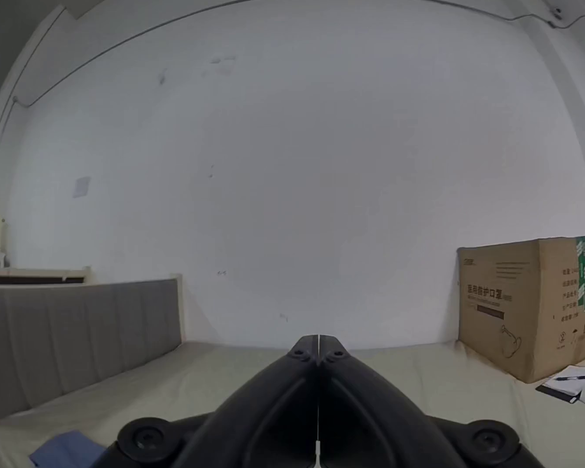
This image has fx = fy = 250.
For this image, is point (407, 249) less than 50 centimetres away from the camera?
no
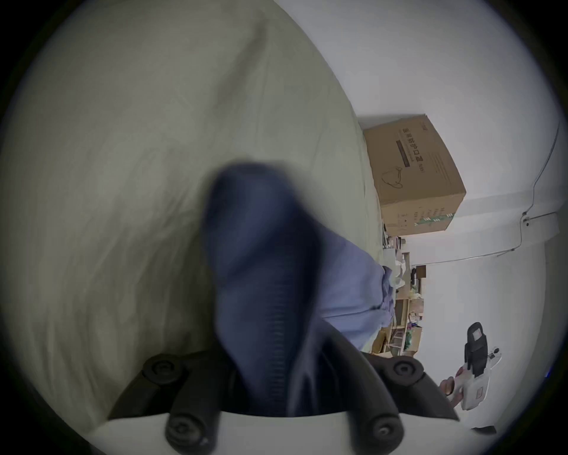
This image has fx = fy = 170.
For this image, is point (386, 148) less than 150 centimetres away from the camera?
yes
